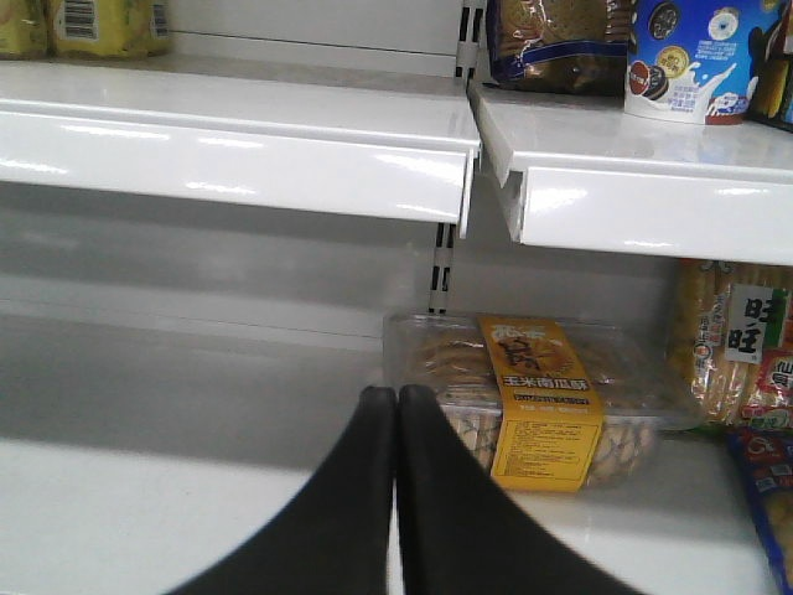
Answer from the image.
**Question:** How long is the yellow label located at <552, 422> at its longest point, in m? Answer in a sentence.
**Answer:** Along its longest axis, the yellow label located at <552, 422> measures 0.155 meters.

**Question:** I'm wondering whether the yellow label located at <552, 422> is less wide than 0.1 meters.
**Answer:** Yes

